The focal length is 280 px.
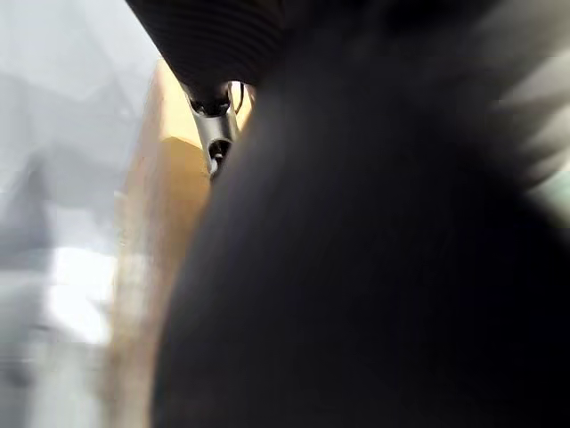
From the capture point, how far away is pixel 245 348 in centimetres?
6.4

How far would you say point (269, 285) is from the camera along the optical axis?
6.4 centimetres

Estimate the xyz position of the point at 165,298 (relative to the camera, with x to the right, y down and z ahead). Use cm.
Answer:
(-4.6, 2.5, 10.2)

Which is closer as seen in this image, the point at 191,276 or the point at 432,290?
the point at 432,290

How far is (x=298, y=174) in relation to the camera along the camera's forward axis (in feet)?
0.21

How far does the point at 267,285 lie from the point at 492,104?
0.06m

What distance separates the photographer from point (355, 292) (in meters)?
0.05

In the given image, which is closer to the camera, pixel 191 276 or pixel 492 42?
pixel 492 42

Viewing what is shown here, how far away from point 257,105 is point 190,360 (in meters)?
0.07

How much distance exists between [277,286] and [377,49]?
53 millimetres

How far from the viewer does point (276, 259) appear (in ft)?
0.21

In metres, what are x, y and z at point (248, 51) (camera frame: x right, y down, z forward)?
(-0.010, -0.043, 0.067)

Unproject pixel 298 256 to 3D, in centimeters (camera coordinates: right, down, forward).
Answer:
(0.2, 0.6, 6.2)

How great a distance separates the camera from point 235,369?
0.07 meters

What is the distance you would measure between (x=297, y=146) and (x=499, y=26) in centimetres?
4.5

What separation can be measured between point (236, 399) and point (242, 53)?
0.08 metres

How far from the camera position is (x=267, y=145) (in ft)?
0.23

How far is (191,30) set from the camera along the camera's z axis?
0.06m

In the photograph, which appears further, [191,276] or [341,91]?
[191,276]

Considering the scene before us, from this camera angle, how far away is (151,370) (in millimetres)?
95

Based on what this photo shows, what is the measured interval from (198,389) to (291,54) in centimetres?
8.6
